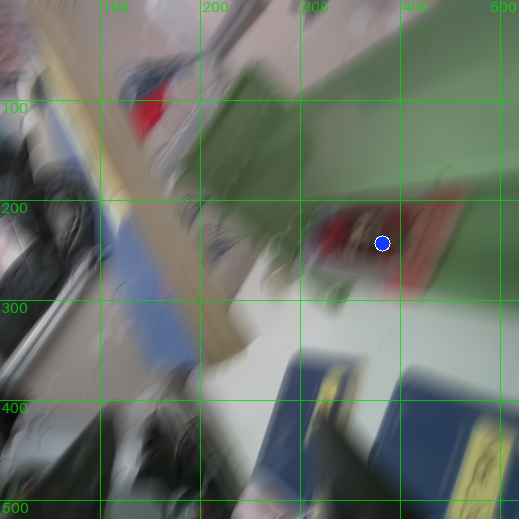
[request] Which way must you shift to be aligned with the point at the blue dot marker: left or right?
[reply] Right
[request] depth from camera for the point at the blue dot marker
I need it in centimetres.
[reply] 34.7 centimetres
